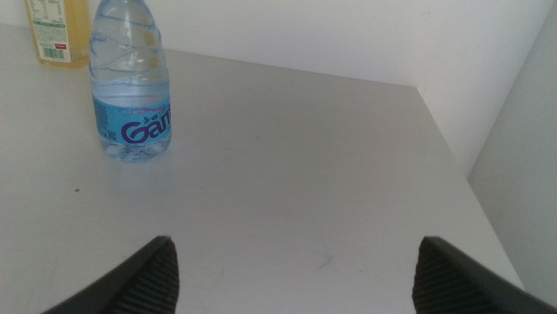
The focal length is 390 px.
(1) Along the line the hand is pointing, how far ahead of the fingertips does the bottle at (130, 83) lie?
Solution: 22.3 centimetres
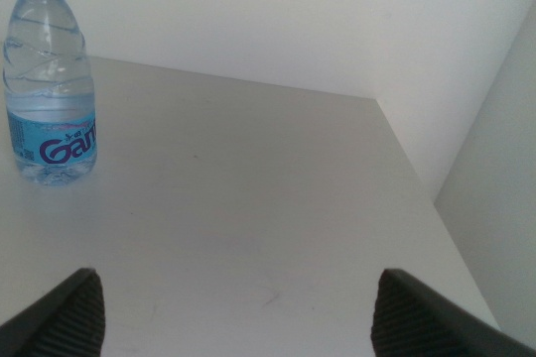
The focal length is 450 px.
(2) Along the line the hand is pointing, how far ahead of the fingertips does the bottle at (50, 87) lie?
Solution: 22.2 centimetres
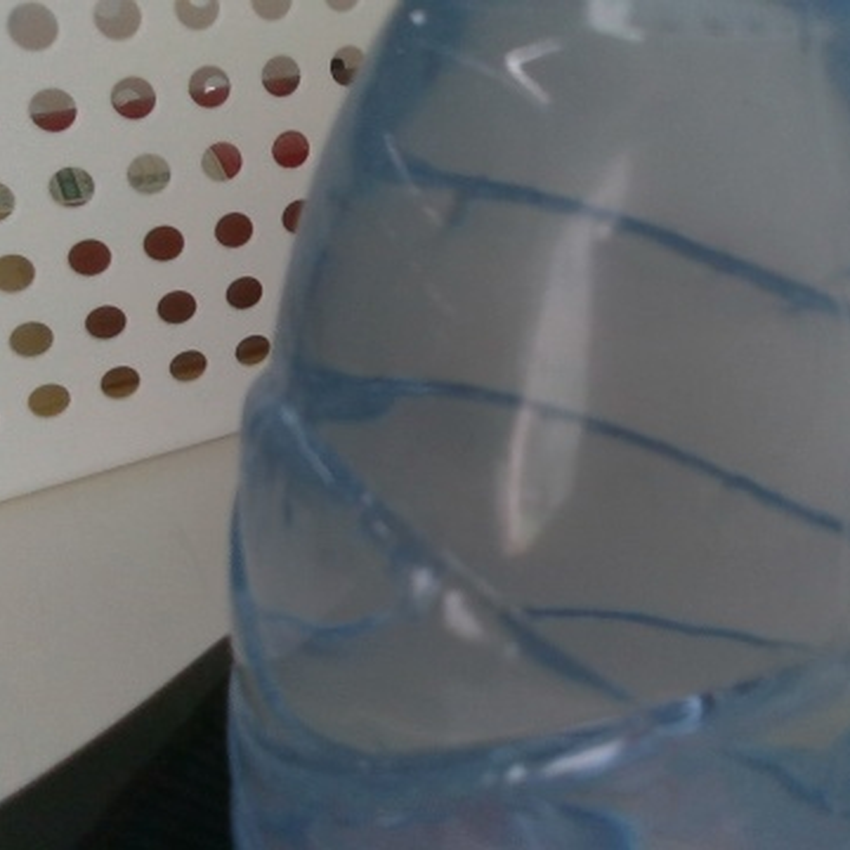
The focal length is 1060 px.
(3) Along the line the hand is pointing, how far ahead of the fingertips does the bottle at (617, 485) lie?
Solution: 14.8 centimetres
